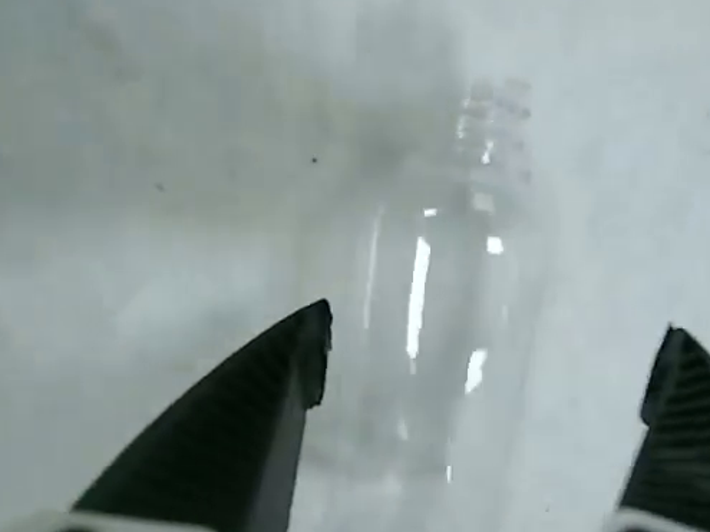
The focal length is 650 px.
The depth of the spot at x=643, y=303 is 162 mm.
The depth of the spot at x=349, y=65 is 137 mm.
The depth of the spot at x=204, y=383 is 110 mm.
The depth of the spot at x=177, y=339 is 159 mm.
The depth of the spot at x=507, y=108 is 142 mm.
